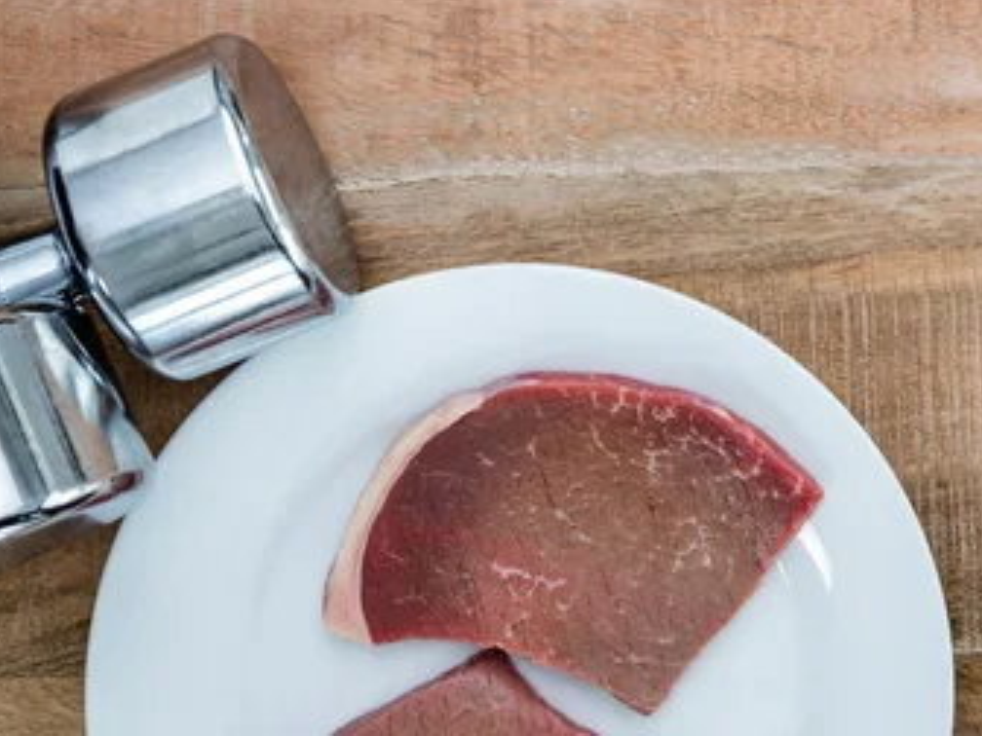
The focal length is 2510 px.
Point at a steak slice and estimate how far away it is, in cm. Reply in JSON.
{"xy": [571, 527], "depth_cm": 73.1}
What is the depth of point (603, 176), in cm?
74.1
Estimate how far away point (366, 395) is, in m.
0.720
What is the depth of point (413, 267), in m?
0.741
